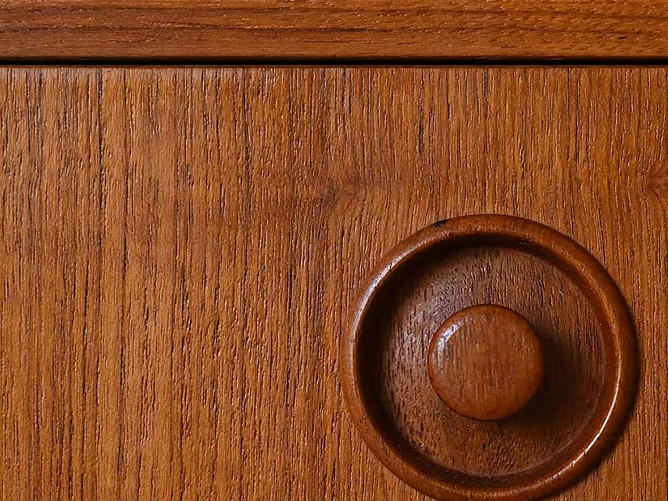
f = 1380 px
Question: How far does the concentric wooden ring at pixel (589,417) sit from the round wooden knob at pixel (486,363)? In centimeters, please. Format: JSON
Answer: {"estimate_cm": 3.7}

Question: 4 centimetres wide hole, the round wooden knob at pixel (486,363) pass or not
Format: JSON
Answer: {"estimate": true}

